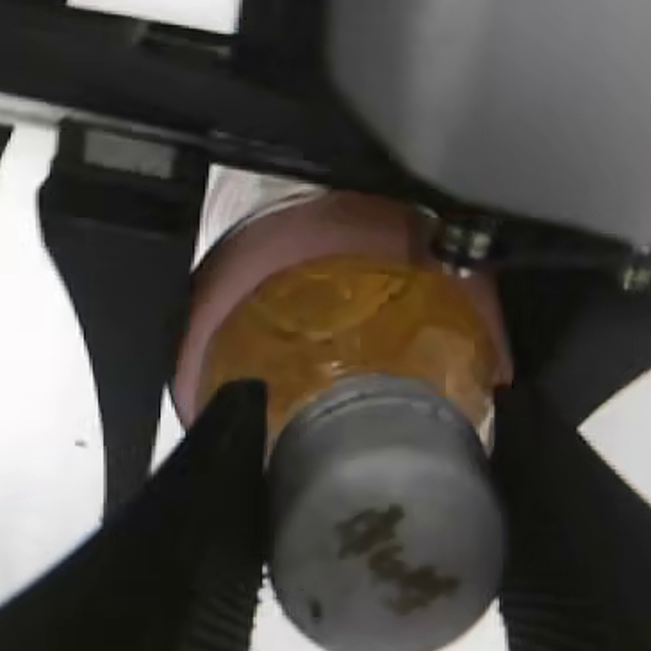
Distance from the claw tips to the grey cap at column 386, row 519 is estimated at 2.3 centimetres.
